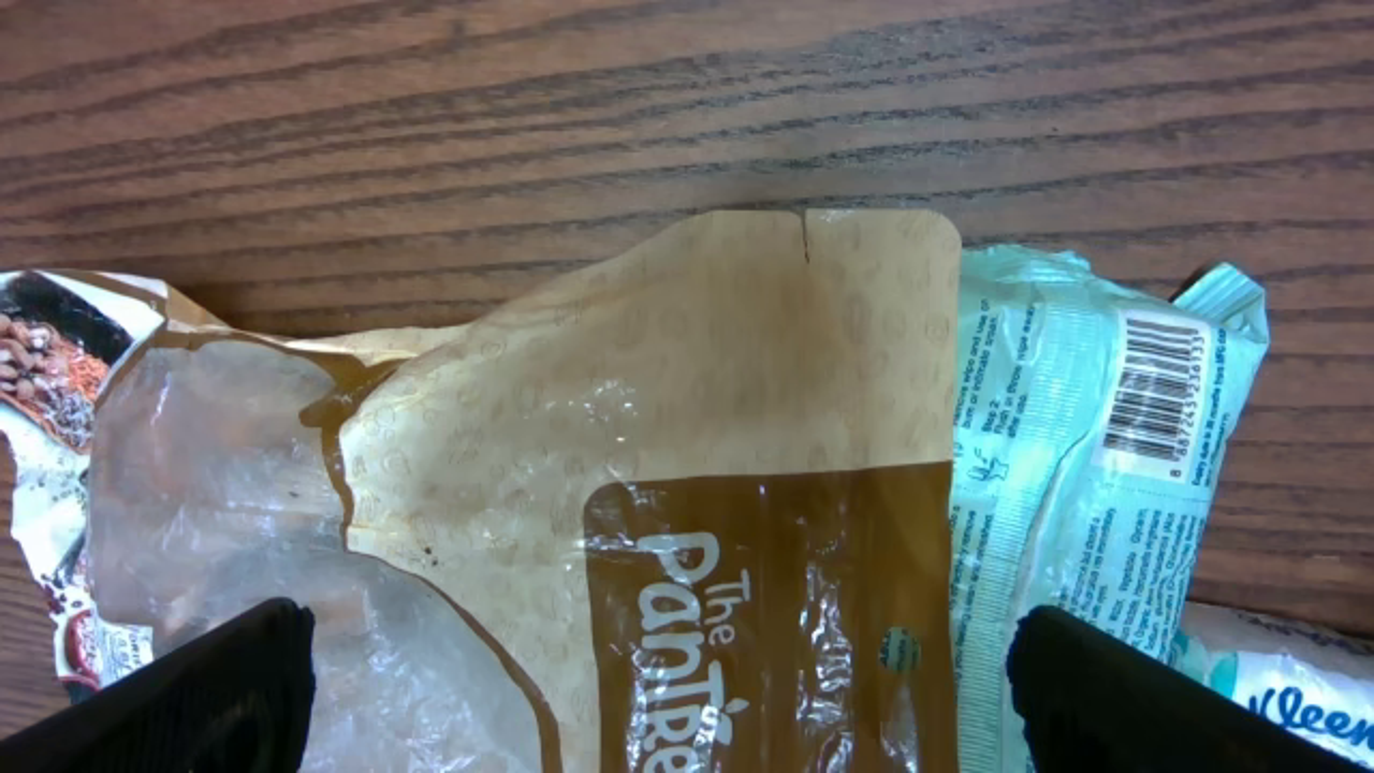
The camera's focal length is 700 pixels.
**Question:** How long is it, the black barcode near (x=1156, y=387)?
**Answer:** Maybe 23 mm.

